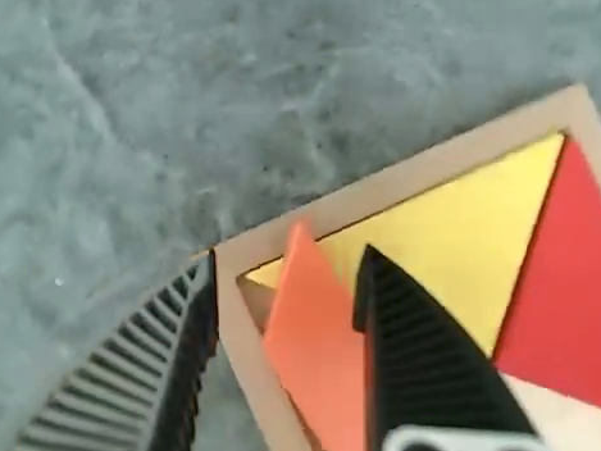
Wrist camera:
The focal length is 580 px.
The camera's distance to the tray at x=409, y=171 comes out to 15.3 centimeters.
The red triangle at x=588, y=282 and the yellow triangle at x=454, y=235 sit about 3.8 centimeters from each other.
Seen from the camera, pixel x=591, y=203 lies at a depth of 15.9 centimeters.
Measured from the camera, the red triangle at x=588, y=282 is 15.8 centimeters away.
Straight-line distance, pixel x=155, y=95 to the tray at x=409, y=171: 6.9 centimeters.
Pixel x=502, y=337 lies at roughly 15.6 centimeters from the camera.
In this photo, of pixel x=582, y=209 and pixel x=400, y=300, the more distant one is pixel x=582, y=209.
